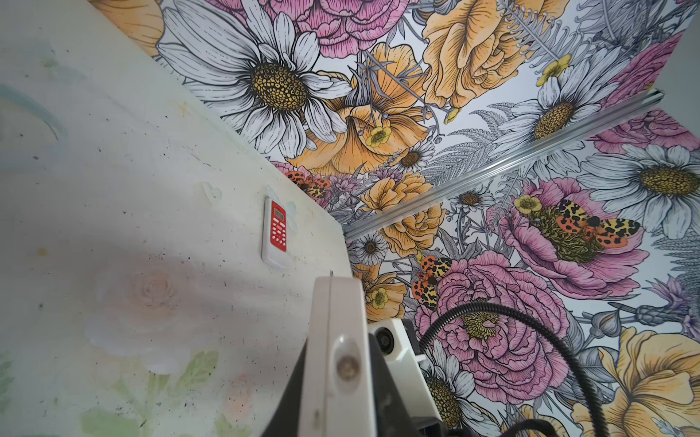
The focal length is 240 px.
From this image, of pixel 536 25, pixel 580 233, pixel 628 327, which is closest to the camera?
pixel 536 25

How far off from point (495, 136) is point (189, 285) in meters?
0.79

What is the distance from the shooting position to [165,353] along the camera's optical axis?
0.784 feet

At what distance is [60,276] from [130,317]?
6.0 cm

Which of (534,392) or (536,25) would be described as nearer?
(536,25)

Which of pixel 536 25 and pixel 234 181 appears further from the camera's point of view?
pixel 536 25

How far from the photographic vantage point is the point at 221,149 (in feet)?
1.43

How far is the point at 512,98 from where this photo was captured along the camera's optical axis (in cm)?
59.8

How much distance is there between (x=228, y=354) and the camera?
29.8 centimetres

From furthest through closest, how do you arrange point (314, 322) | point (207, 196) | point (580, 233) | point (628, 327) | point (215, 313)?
point (580, 233) → point (628, 327) → point (207, 196) → point (215, 313) → point (314, 322)

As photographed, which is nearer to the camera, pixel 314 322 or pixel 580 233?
pixel 314 322

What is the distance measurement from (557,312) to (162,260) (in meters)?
0.83

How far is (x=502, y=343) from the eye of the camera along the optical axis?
635 millimetres

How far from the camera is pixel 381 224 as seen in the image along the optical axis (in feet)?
2.98

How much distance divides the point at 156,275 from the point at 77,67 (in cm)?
23.1

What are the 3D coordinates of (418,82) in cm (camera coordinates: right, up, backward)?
(16.0, 24.7, -50.7)

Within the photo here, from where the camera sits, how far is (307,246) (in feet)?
1.92

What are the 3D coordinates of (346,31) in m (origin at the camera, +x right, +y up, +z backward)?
(0.008, 0.274, -0.402)

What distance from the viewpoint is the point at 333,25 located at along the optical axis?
1.284 feet

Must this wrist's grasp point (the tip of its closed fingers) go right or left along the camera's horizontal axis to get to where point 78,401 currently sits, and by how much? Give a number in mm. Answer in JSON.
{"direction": "left", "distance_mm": 190}

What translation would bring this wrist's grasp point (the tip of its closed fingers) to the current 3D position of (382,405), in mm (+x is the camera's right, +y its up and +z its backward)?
(11, 7, 35)

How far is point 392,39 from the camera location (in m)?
0.43

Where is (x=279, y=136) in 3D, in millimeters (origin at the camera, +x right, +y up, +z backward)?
(-136, 151, -536)

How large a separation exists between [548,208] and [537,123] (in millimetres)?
227

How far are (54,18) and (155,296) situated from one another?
0.30 meters

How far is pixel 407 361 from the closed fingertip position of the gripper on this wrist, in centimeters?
14.4

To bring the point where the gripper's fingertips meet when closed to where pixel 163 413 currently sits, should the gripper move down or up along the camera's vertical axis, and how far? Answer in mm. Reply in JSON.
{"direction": "down", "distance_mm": 120}
